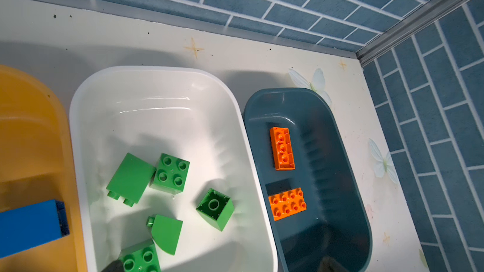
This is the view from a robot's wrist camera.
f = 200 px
Does the green block seen at (131, 178) lie within pixel columns width / 2 to width? Return JSON.
Answer: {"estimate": "no"}
If the arm must stay on the far side of the green block seen at (131, 178) from the blue lego seen at (25, 227), which side of the green block seen at (131, 178) should it be on, left or right? Return JSON.
Answer: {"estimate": "right"}
For 'the gripper does not have the blue lego seen at (25, 227) on its ___ side' to be inaccurate in the camera view, which word goes in the blank, right or left? Return JSON.
Answer: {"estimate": "left"}
Reading the image from its top edge downward, does the green block seen at (131, 178) come after the blue lego seen at (25, 227)? Return JSON.
Answer: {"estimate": "no"}
